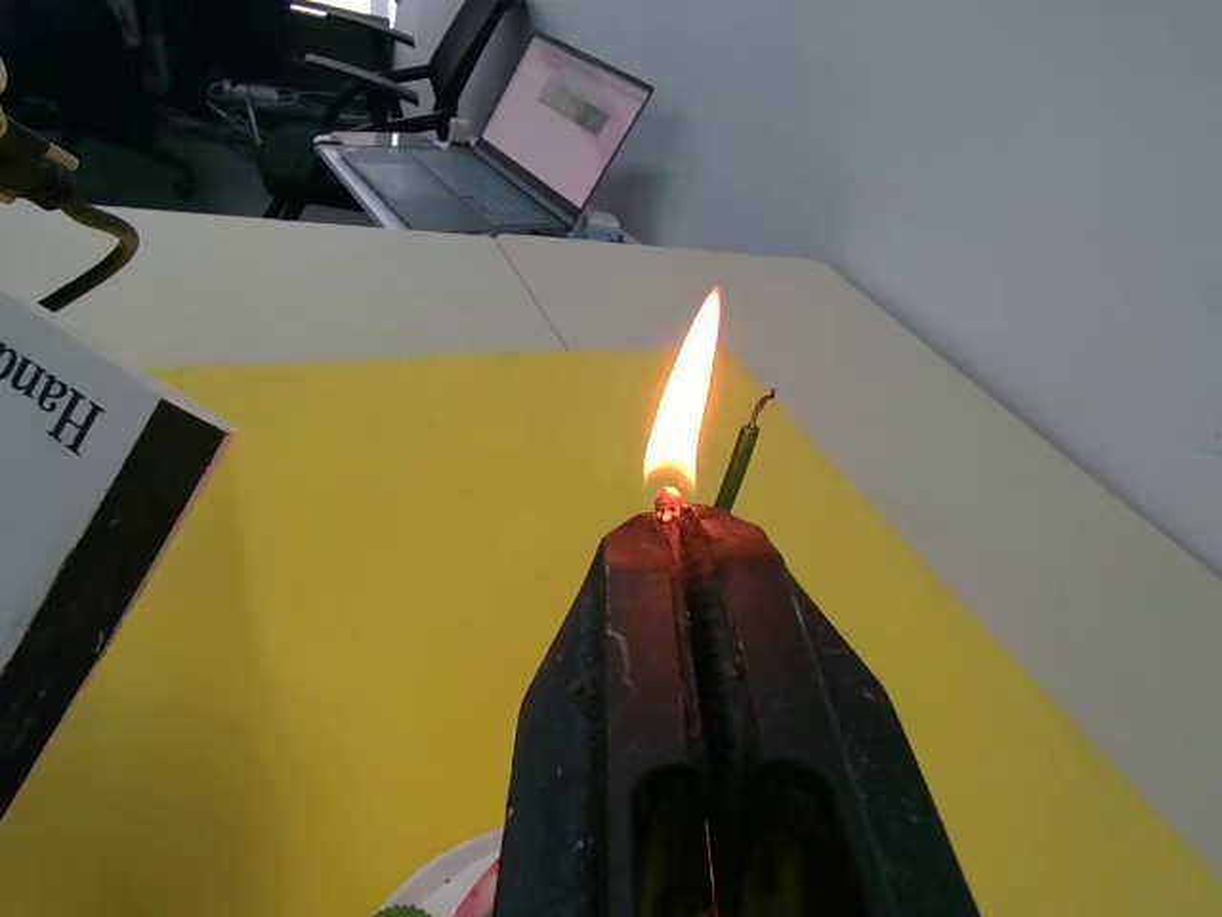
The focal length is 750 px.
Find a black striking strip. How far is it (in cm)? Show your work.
Pixel: (104, 572)
Opposite edges: (51, 588), (116, 626)
Apparent size = sqrt((116 - 51)^2 + (626 - 588)^2) = 75 px
True size: about 1.2 cm
Depth = focal length * true size / apparent size = 750 * 1.2 / 75 = 12.0 cm
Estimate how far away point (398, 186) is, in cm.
109.4
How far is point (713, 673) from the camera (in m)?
0.069
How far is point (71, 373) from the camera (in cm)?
13.1
